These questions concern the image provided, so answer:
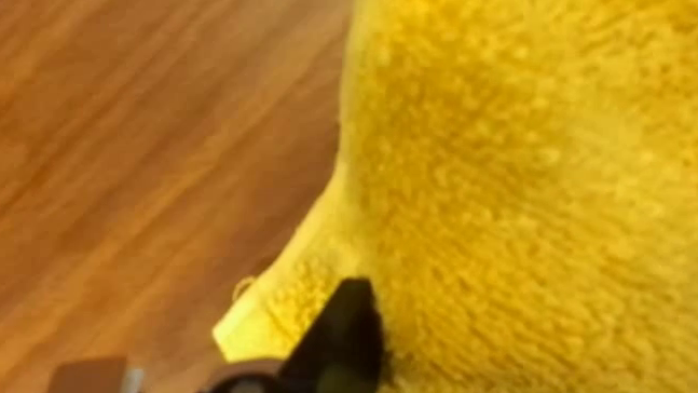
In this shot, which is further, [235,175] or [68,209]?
[68,209]

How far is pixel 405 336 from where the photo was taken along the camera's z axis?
141mm

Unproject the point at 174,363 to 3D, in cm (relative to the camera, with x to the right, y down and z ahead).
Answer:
(-4.0, 3.9, 19.0)

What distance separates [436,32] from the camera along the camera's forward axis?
13.0cm

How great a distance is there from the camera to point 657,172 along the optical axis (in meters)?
0.125

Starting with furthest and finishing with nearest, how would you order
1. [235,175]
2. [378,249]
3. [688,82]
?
[235,175], [378,249], [688,82]

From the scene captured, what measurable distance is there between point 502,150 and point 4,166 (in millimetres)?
122

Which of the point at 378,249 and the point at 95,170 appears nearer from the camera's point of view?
the point at 378,249

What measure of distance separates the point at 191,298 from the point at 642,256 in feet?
0.332

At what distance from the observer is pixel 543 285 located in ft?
0.426

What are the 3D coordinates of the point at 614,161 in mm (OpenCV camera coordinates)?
(44, -6, 126)

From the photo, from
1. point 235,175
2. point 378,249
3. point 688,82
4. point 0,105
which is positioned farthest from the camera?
point 0,105

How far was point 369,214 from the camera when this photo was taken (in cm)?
14.3

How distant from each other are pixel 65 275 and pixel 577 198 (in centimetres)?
12.6

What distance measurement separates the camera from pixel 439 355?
138 mm

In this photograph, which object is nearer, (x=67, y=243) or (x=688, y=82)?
(x=688, y=82)

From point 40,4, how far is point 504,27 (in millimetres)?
104

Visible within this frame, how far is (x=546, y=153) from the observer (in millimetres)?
128

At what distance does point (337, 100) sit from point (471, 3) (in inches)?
1.45

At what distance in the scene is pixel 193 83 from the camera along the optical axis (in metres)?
0.166

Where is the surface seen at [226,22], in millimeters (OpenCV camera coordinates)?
(-24, -34, 159)

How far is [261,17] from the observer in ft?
0.511

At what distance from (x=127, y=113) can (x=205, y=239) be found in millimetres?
31
